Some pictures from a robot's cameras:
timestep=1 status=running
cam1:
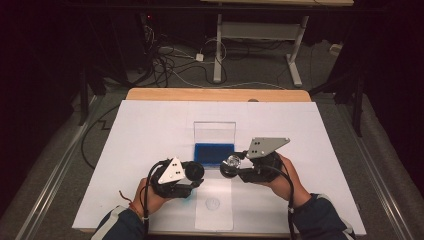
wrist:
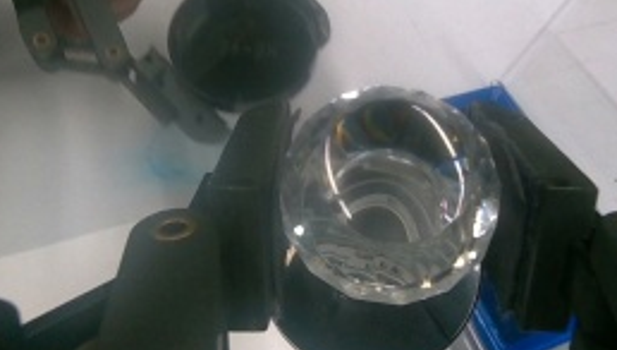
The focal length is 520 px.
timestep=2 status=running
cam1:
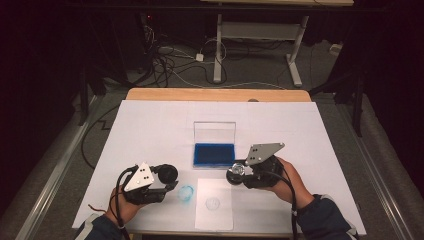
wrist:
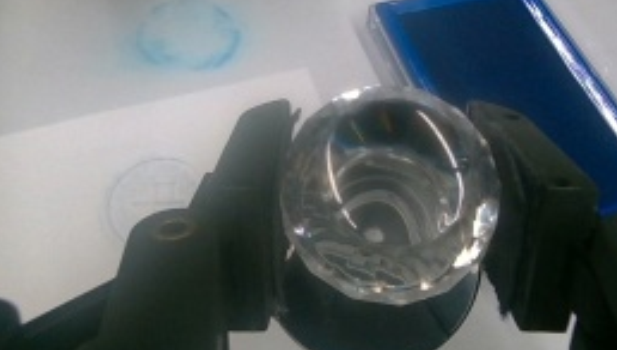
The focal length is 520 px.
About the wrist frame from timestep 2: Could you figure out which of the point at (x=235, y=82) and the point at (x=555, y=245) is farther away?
the point at (x=235, y=82)
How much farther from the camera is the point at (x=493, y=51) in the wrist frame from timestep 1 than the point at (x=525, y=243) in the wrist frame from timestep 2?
24.6 centimetres
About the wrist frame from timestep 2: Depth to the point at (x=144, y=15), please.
approx. 25.2 centimetres
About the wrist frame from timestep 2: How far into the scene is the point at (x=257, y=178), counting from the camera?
approx. 8.0 centimetres
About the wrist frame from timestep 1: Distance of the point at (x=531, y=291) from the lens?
approx. 8.0 centimetres
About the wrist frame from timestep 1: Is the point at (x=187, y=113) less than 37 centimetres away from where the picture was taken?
yes
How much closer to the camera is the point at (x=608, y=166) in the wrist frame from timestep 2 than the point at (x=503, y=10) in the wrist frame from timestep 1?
14.0 centimetres
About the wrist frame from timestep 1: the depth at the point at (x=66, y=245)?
approx. 24.3 centimetres
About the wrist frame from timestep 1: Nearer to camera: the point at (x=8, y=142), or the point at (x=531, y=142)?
the point at (x=531, y=142)
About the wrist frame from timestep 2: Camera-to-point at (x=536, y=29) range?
approx. 24.1 centimetres
